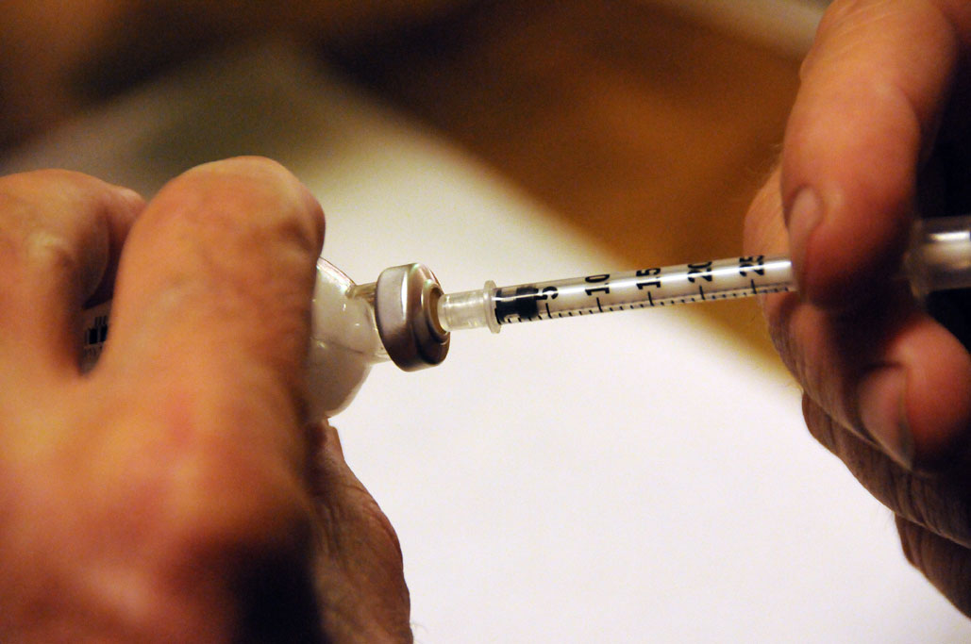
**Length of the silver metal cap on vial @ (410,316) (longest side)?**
0.013 m.

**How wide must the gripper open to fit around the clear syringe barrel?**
0.005 m.

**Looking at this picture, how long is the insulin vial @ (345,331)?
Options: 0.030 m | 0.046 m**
0.046 m

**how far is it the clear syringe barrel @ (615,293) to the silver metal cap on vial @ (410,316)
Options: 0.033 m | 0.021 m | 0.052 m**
0.033 m

